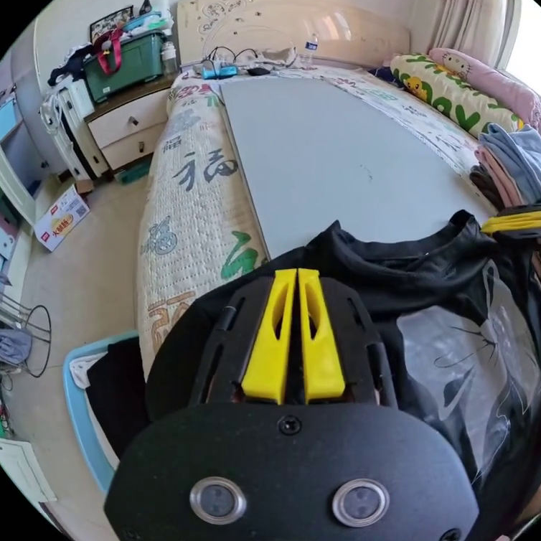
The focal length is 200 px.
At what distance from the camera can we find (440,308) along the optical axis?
16.9 cm

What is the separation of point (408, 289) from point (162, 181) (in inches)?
17.28

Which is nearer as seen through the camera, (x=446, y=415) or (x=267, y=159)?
(x=446, y=415)

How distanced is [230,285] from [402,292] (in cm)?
17.4

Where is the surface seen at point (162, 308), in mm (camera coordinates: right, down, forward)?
(-132, 46, 225)

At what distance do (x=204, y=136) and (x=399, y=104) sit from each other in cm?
90.1

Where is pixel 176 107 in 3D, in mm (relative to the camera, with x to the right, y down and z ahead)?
(-378, -605, 566)

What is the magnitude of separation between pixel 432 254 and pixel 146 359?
36.8cm

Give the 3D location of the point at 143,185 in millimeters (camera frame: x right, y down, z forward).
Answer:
(-857, -550, 1130)

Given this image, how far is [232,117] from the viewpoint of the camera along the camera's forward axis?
0.43 meters

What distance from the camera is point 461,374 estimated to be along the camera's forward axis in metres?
0.13

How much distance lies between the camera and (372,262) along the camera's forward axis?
7.62 inches

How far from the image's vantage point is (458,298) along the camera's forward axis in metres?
0.17

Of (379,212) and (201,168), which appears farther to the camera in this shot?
(201,168)

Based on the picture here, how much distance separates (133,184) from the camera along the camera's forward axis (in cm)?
114.5

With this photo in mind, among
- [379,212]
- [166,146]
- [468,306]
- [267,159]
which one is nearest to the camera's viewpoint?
[468,306]

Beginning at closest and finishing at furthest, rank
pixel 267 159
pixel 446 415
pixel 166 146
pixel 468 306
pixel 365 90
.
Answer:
1. pixel 446 415
2. pixel 468 306
3. pixel 267 159
4. pixel 166 146
5. pixel 365 90

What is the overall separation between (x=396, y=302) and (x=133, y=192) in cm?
149.4

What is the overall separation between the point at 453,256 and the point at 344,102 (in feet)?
2.13

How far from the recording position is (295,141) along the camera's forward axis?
0.35 metres

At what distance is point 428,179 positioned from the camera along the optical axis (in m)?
0.30

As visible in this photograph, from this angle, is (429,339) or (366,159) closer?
(429,339)

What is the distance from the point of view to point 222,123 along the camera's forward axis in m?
0.43
